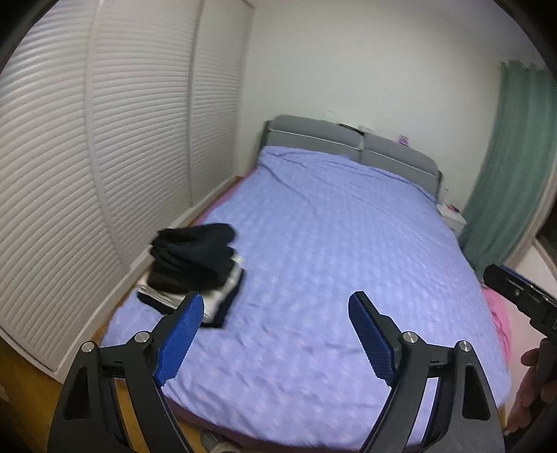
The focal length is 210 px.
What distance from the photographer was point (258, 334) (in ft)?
1.93

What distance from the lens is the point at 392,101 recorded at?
1685 millimetres

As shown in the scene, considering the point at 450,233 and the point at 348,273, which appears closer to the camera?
the point at 348,273

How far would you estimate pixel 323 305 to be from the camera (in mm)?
691

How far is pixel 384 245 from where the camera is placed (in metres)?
1.01

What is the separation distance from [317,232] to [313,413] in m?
0.78

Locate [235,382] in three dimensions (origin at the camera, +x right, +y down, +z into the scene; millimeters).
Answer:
(-109, 387, 465)

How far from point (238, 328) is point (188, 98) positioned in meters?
1.62

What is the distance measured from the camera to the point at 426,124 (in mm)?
1672

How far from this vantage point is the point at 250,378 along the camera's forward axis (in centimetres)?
48.1

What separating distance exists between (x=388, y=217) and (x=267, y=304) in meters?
1.02

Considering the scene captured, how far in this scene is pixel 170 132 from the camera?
1.28 m

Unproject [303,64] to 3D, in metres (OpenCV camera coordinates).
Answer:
(0.278, -1.817, 1.723)

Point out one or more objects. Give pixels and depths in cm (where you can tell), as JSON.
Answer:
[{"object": "lilac cover", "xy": [330, 244], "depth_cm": 96.2}, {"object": "grey headboard", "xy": [348, 143], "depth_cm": 186.1}, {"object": "green curtain", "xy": [504, 167]}]

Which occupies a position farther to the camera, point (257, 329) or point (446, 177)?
point (446, 177)

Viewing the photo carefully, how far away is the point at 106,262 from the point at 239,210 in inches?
34.69

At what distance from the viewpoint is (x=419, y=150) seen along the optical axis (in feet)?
6.12

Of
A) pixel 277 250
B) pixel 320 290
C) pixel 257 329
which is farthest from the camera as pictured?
pixel 277 250
